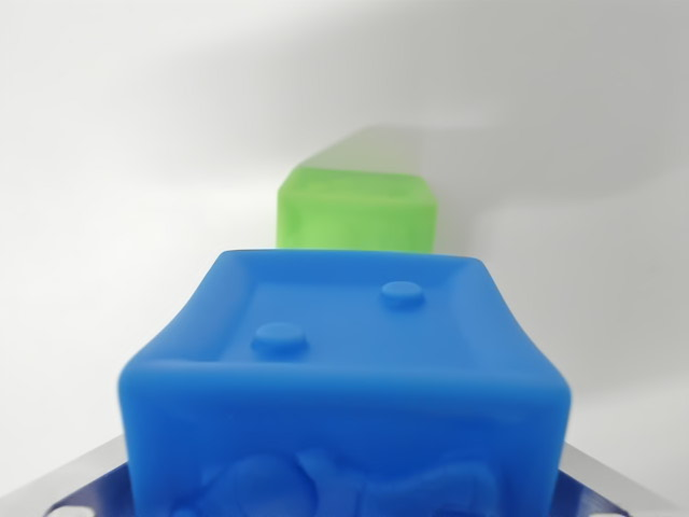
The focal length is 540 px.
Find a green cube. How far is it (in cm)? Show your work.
Pixel: (328, 209)
Edges: (278, 207), (436, 213)
Size in pixels = √((436 - 278)² + (213 - 207)²) = 158 px
Physical size ≈ 5.3 cm
Distance = focal length × physical size / size in pixels = 540 × 5.3 / 158 = 18.1 cm
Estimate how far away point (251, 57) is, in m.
0.214
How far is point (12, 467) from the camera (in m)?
0.271
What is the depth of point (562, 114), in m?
0.218
